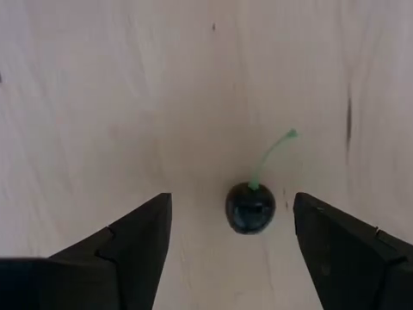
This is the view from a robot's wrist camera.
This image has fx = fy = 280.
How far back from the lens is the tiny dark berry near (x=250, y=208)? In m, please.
0.126 m.
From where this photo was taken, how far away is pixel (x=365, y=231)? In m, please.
0.072 m.
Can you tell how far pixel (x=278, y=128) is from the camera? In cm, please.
14.0 cm.
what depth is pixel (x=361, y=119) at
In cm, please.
14.1 cm.
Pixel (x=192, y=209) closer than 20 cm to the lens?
Yes.
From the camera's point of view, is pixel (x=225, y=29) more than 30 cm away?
No.
